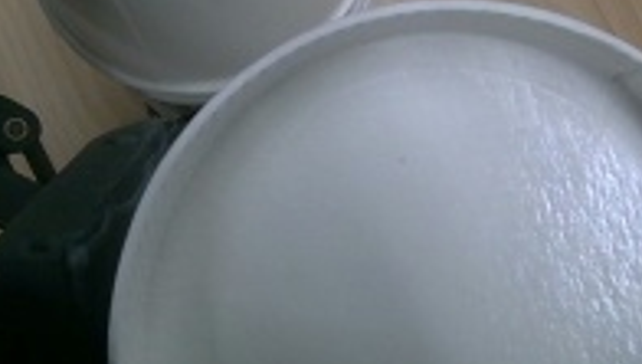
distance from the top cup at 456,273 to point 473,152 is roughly 13 millimetres
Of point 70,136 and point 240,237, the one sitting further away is point 70,136.
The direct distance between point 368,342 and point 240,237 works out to 18 millimetres.
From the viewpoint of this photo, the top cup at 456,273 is 77 millimetres away.
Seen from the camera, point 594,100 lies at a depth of 79 millimetres.
